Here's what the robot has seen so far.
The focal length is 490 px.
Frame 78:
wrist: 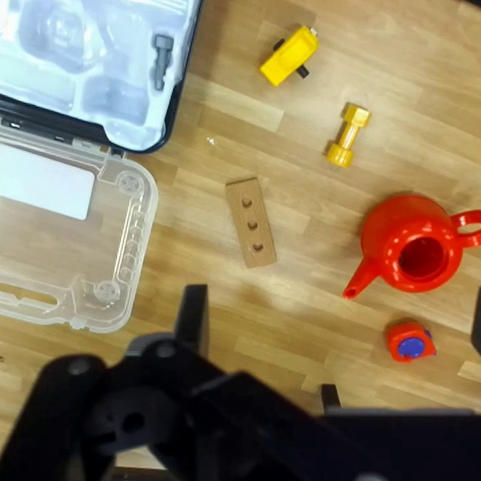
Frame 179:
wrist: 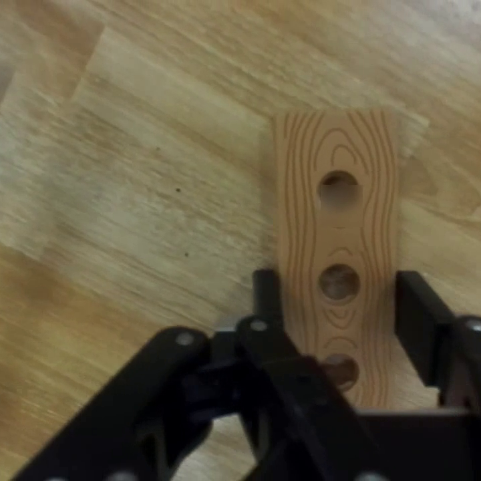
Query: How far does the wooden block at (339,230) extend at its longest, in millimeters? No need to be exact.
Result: 79
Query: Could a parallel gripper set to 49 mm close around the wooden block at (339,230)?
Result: yes
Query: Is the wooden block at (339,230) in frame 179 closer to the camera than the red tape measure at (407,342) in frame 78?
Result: yes
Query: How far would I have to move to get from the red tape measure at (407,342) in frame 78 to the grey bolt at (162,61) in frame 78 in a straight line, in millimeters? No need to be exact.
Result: 449
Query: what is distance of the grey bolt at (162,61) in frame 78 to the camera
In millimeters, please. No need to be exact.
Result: 508
